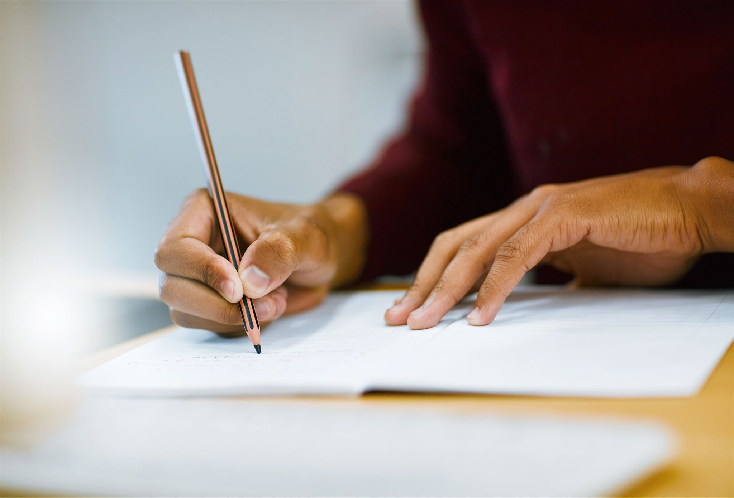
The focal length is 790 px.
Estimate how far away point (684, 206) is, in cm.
44.0
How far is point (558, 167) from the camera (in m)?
0.635
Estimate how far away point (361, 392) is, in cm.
35.1
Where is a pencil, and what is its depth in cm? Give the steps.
Location: (215, 188)
Edge pixels: (182, 50), (259, 353)
Apparent span = sqrt((259 - 182)^2 + (353 - 50)^2) = 313 px
Real span ≈ 16.5 cm
Distance = focal length * real span / apparent span = 790 * 16.5 / 313 = 41.6 cm
